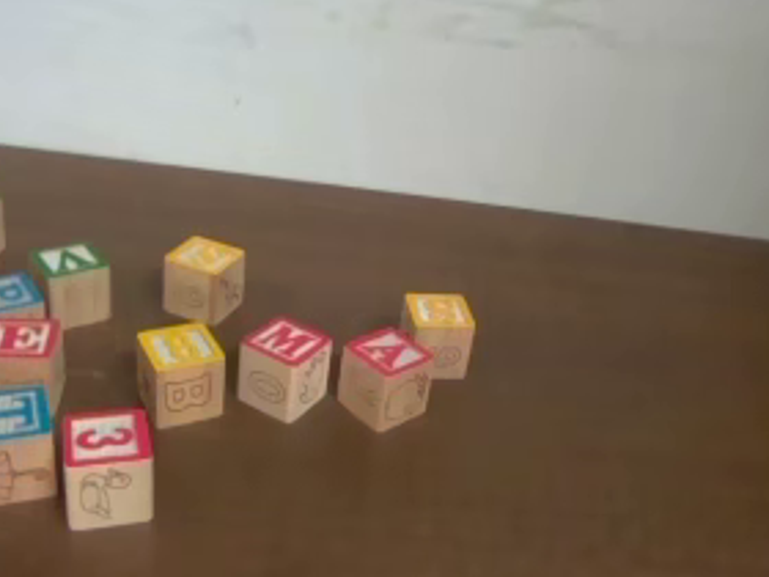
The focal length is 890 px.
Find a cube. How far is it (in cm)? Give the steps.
Pixel: (111, 460)
Endpoints: (105, 413), (111, 526)
Size in pixels = √((111 - 105)² + (526 - 413)²) = 113 px
True size ≈ 4.1 cm
Distance from the camera = focal length × true size / size in pixels = 890 × 4.1 / 113 = 32.3 cm
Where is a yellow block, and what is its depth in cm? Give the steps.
Pixel: (177, 347)
Endpoints: (146, 353), (211, 340)
Size in pixels = √((211 - 146)² + (353 - 340)²) = 66 px
True size ≈ 2.8 cm
Distance from the camera = focal length × true size / size in pixels = 890 × 2.8 / 66 = 37.8 cm
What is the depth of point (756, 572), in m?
0.354
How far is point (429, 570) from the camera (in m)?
0.332
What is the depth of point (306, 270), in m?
0.521
